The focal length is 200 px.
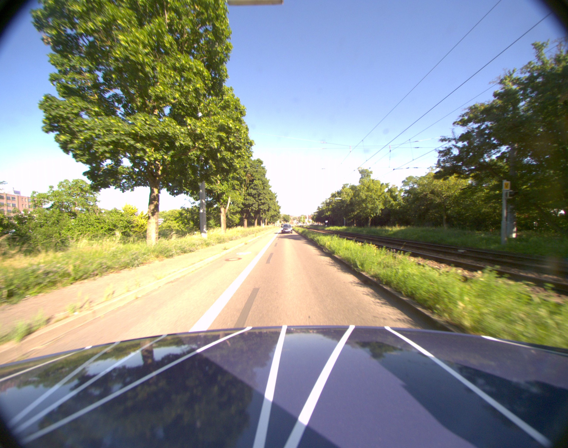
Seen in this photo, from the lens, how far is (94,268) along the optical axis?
606 centimetres

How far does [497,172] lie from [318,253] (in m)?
17.6

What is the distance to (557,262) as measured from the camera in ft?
23.4

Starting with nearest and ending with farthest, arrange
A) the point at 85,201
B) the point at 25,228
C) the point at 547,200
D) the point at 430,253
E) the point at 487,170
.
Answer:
1. the point at 430,253
2. the point at 547,200
3. the point at 487,170
4. the point at 25,228
5. the point at 85,201

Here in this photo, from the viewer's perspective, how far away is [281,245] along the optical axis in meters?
15.2

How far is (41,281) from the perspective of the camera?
14.7 feet

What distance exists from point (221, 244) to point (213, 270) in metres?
8.21

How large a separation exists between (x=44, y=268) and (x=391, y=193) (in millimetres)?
47671

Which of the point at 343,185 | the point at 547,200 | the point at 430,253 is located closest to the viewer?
the point at 430,253

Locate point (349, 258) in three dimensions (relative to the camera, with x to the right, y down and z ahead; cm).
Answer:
(232, 116, 722)

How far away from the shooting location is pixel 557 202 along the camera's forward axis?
12.9 meters

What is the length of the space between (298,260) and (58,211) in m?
40.9

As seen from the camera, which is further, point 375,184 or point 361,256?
point 375,184

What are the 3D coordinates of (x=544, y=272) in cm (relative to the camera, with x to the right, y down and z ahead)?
(845, 149, 650)

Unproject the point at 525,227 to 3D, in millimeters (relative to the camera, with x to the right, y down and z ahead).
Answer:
(26232, 120, 21766)

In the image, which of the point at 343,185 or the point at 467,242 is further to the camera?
the point at 343,185

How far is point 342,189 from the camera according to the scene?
57.2 m

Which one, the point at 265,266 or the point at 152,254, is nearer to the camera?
the point at 265,266

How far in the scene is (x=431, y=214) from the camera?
3250cm

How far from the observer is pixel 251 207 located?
31737 mm

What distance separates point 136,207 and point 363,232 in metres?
38.7

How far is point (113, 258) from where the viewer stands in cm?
652

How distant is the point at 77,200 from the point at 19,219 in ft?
22.4
